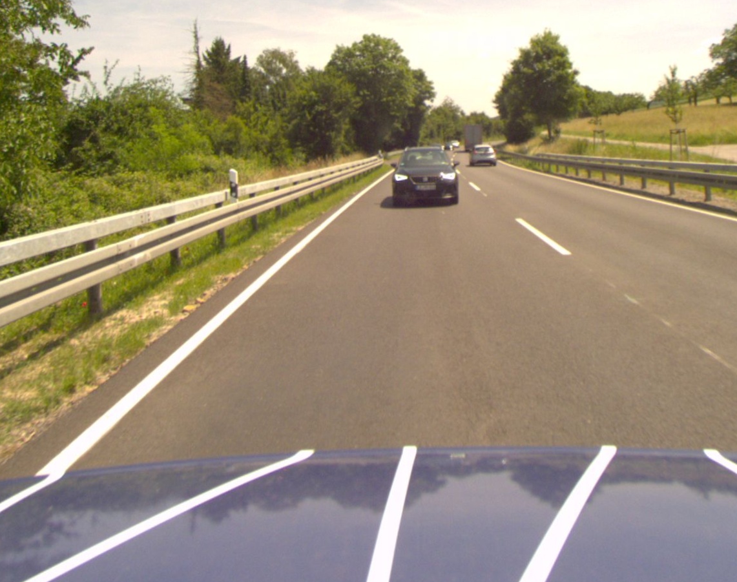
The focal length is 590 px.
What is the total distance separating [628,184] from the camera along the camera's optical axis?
20.4 m

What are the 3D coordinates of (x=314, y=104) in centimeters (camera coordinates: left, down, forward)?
(418, -1475, 4528)

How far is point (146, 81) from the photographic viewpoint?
29037mm

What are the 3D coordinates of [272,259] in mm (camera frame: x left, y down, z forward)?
(1432, -520, 9354)

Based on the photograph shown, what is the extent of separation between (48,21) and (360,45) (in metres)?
58.0

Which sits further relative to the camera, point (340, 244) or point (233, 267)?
point (340, 244)

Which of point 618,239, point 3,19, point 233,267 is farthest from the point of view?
point 3,19

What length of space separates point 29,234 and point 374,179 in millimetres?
17823

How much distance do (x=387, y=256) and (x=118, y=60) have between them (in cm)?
2361

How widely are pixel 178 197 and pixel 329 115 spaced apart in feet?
89.7

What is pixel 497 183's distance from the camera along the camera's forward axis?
23095 millimetres

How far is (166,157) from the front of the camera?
1019 inches

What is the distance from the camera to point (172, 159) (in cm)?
2312

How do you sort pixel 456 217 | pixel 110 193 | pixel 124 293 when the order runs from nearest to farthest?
pixel 124 293, pixel 456 217, pixel 110 193

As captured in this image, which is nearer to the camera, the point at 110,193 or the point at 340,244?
the point at 340,244

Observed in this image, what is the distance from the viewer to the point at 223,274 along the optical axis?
851 centimetres

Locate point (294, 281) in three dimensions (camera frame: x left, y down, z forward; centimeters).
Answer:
(91, -16, 786)

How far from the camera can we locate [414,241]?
10.5m

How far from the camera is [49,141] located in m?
10.9

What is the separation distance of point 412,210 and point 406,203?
165cm

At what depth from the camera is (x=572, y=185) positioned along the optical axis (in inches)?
838

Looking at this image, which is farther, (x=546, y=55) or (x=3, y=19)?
(x=546, y=55)

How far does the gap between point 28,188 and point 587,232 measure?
32.7 feet
